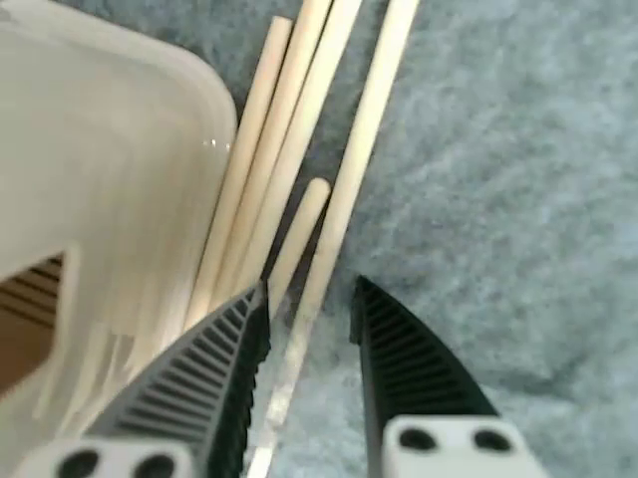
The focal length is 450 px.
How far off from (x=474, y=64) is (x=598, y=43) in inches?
0.93

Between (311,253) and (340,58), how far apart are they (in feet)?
0.15

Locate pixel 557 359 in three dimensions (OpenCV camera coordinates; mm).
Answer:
(59, 29, 111)

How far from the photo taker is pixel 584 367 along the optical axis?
11.1cm

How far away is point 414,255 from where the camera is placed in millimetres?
107

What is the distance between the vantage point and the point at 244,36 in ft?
0.32

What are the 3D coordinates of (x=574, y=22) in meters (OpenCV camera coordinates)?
(0.050, -0.043, 0.087)

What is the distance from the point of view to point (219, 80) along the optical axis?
4.04 inches

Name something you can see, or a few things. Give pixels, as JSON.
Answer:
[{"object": "basket wall", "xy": [110, 179]}]

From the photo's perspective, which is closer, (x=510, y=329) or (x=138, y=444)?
(x=138, y=444)

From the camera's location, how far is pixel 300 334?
119mm

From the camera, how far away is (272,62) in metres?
0.10

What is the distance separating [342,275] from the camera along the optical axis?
11.2cm

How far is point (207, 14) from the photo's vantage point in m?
0.10

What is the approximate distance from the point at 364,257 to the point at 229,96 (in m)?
0.05

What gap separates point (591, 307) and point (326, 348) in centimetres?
6.5

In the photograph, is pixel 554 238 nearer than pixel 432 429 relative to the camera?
No
